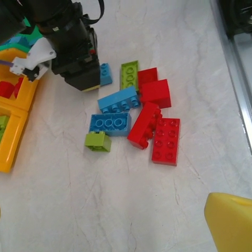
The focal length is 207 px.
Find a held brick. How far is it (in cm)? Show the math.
Pixel: (105, 73)
Edge pixels: (105, 63), (106, 84)
Apparent size = sqrt((106 - 105)^2 + (84 - 63)^2) = 21 px
True size: about 3.9 cm
Distance = focal length * true size / apparent size = 207 * 3.9 / 21 = 38.4 cm
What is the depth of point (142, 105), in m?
0.317
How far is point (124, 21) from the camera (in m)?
0.438
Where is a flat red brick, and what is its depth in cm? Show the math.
Pixel: (166, 140)
Edge pixels: (163, 163), (168, 118)
Apparent size = sqrt((168 - 163)^2 + (163 - 118)^2) = 45 px
True size: about 6.5 cm
Distance = focal length * true size / apparent size = 207 * 6.5 / 45 = 29.9 cm
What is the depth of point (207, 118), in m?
0.290
